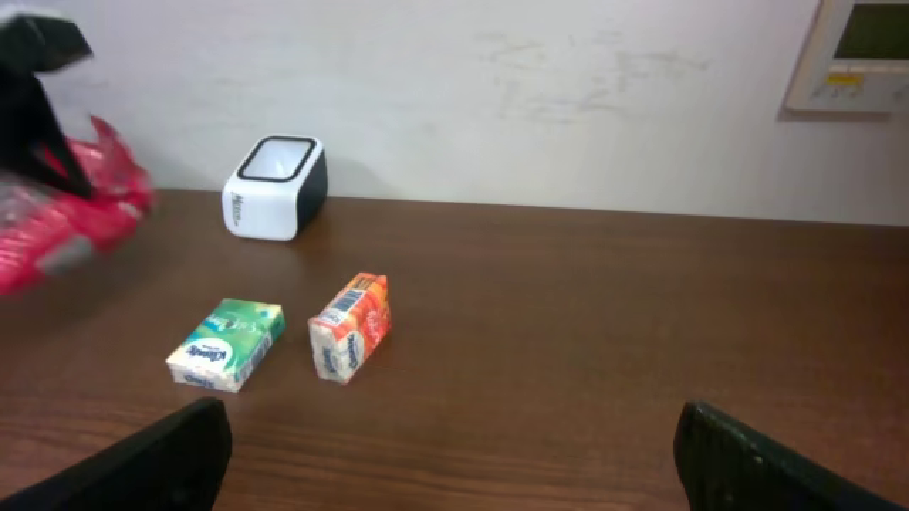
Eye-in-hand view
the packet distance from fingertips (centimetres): 33.0
